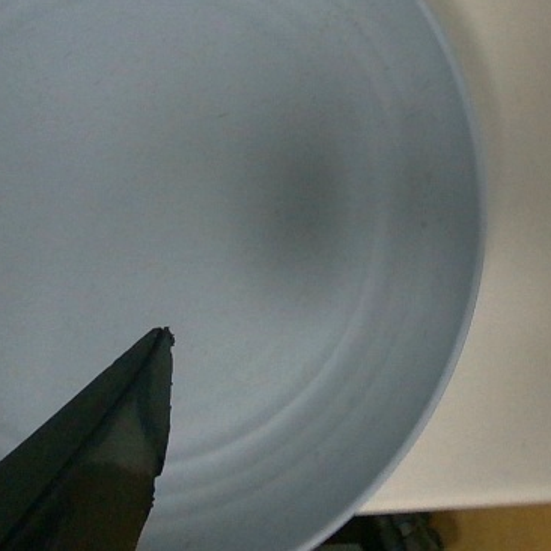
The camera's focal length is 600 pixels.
Query: how far is the blue plate @ column 148, row 190 off the gripper centerline, left or right? I need it in millimetres.
Result: 72mm to the left to line up with the blue plate @ column 148, row 190.
Query: How much more must the gripper move forward for its fingers to be level with the blue plate @ column 148, row 190? I need it in millimetres.
Result: 95mm from the fingertips.
